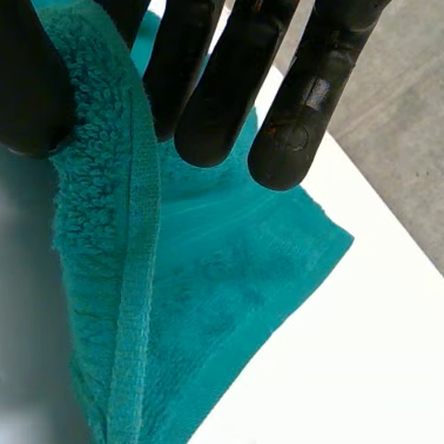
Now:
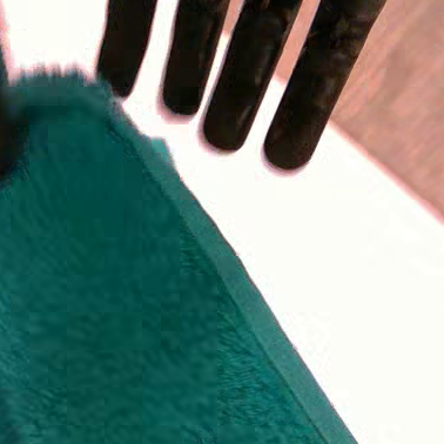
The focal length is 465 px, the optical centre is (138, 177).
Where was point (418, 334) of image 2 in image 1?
[405, 333]
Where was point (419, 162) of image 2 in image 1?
[411, 193]
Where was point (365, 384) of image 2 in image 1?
[368, 361]
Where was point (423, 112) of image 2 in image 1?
[424, 148]
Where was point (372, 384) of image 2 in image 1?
[373, 362]
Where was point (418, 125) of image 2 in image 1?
[417, 159]
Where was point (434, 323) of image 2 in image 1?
[416, 328]
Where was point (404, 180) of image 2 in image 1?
[394, 207]
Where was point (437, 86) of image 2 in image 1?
[442, 127]
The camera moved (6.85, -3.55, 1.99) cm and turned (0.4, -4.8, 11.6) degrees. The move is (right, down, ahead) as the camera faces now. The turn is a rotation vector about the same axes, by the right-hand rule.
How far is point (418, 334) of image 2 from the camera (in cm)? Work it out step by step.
In image 1: (405, 333)
Lens distortion: too large to triangulate
Depth ≈ 35.0 cm
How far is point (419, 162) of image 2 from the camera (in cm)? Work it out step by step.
In image 1: (411, 193)
Lens distortion: small
Corrected for the turn = (411, 193) rotated by (-0.4, 4.8, -11.6) degrees = (464, 135)
Shift in x = 464 − 419 = 45 px
Pixels from centre = 464 − 138 = 326 px
Depth = (focal length × move right − pixels from centre × move ahead) ÷ shift = (465 × 6.85 − 326 × 1.99) ÷ 45 = (3185.25 − 648.74) ÷ 45 = 2536.51 ÷ 45 = 56.4 cm
